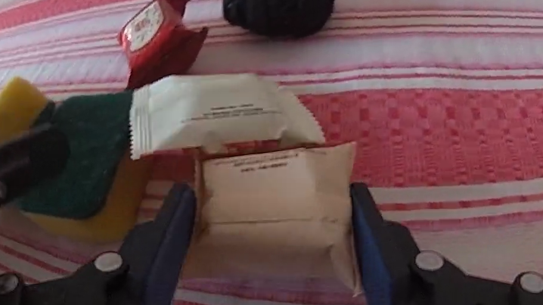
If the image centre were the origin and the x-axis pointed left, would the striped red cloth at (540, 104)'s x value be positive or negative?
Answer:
negative
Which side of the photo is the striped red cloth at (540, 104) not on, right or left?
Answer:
left
